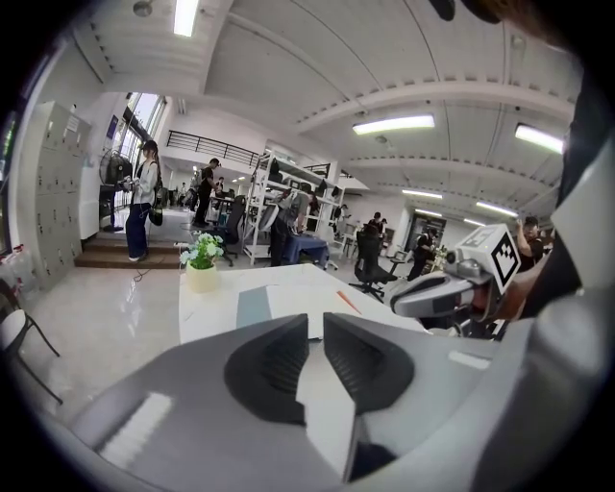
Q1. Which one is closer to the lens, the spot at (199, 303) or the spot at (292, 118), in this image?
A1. Comparing how far the spot at (199, 303) and the spot at (292, 118) are from the camera, the nearer is the spot at (199, 303).

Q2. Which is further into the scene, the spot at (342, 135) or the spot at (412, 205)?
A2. In this photo, of the spot at (342, 135) and the spot at (412, 205), the more distant one is the spot at (412, 205).

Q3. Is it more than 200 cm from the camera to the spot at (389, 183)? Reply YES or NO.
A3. YES.

